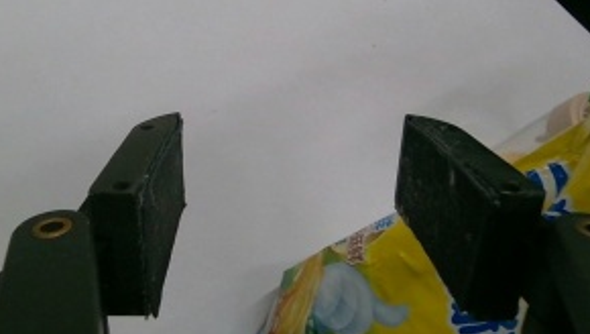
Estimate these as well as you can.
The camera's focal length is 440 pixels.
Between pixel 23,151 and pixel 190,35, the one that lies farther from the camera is pixel 190,35.
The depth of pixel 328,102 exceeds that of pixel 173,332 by 4.5 inches.
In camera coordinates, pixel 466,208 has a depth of 3.2 inches.
